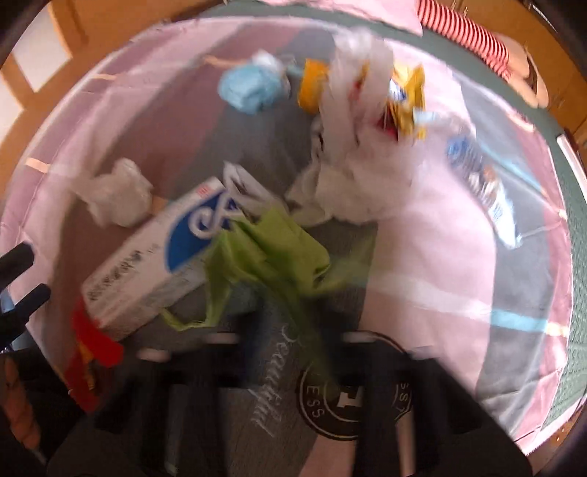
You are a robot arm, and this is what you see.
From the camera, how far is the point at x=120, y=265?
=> Maybe 11.1 cm.
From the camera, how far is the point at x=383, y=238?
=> Maybe 14.4 cm.
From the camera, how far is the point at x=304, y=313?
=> Maybe 12.1 cm.
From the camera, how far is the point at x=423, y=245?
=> Maybe 14.3 cm.
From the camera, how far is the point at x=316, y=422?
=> Maybe 10.4 cm.
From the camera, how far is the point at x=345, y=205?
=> Maybe 14.1 cm.
